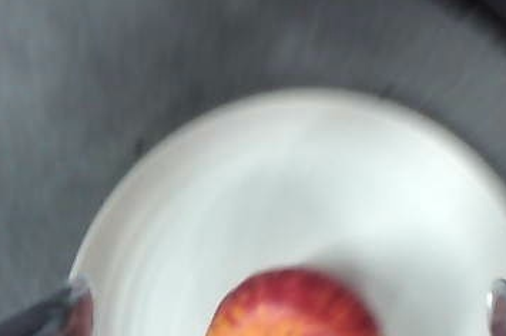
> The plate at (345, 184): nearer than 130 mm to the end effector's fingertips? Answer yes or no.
No.
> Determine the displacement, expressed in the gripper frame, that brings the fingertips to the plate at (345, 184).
23 mm to the right, 37 mm down and 154 mm forward.
